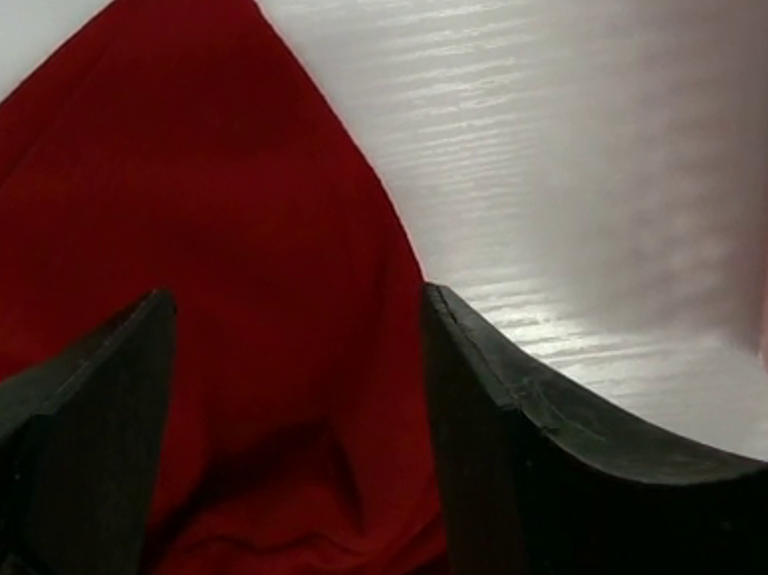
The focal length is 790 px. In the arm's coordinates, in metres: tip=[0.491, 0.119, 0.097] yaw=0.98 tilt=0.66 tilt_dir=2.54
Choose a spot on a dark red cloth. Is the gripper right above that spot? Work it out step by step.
Dark red cloth: at (171, 153)
Going straight down, the gripper lands at: (302, 226)
Gap right in the picture: about -0.034 m
Gap up in the picture: about 0.020 m
Picture right, in the arm's axes = (cos(yaw), sin(yaw)) = (cos(0.98), sin(0.98)) = (0.557, 0.830)
Picture up, in the arm's axes = (-sin(yaw), cos(yaw)) = (-0.830, 0.557)
Move = gap right * picture right + gap up * picture up = -0.034 * (0.557, 0.830) + 0.020 * (-0.830, 0.557) = (-0.036, -0.017) m
New position = tip + move = (0.491, 0.119) + (-0.036, -0.017) = (0.455, 0.102) m
Distance to move = sqrt((-0.036)^2 + (-0.017)^2) = 0.040 m
Lined up (within 0.02 m)? 0.040 >= 0.02, so no
